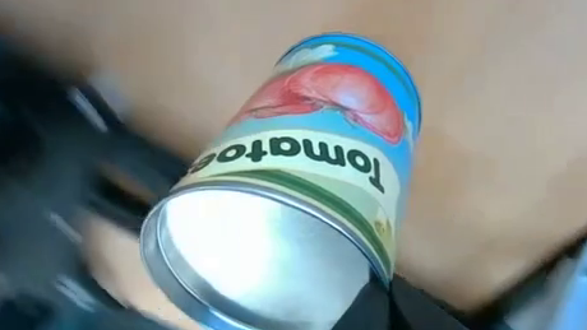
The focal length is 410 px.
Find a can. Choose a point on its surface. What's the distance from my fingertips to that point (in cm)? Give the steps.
Where the fingertips would meet: at (383, 298), depth ~ 11.0 cm
Can: at (269, 231), depth ~ 11.8 cm
Ahead = object depth - fingertip depth = 11.8 - 11.0 = 0.8 cm
Right of the fingertips ~ -3.2 cm
Down from the fingertips ~ -1.8 cm
Distance = sqrt(ahead**2 + right**2 + down**2) = sqrt(0.8**2 + (-3.2)**2 + (-1.8)**2) = 3.8 cm
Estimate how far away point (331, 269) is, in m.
0.120
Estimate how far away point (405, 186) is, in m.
0.130
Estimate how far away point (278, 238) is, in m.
0.119
